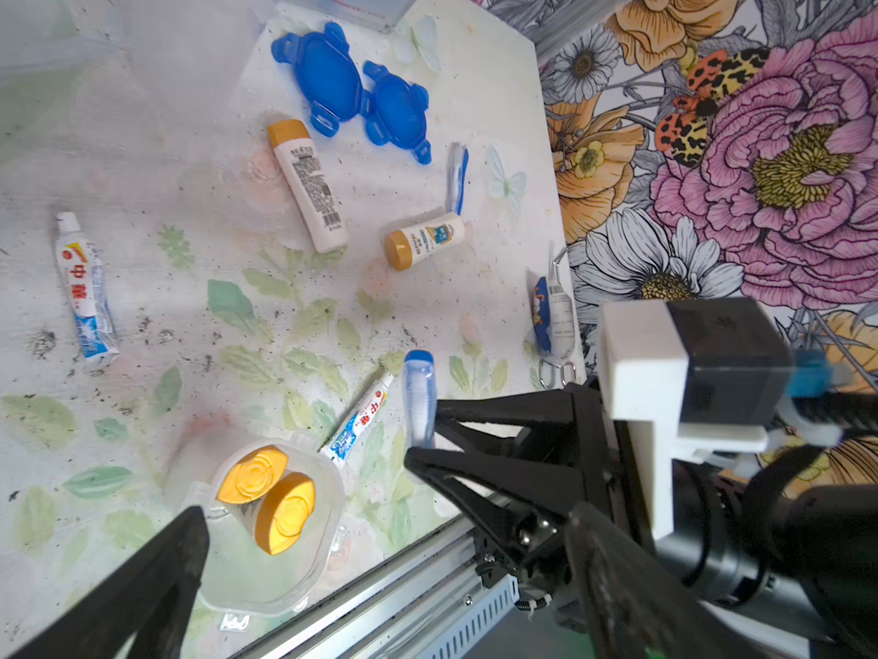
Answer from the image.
Q1. How far off is the long bottle @ (x=307, y=182) from the hand's fingertips? Round it. Say it as you would aloud.
A1. Thirteen inches

Q2. how far forward along the approach axis is the short bottle @ (x=422, y=243) relative to the finger tips
Round it. Say it as you would aloud.
A2. Fourteen inches

Q3. hmm, the short bottle @ (x=422, y=243)... left of my hand or right?
A3. Right

